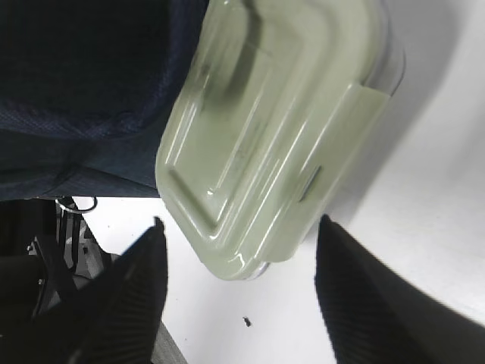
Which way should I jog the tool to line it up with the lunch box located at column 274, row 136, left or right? right
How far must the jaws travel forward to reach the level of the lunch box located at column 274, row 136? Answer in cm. 4.2 centimeters
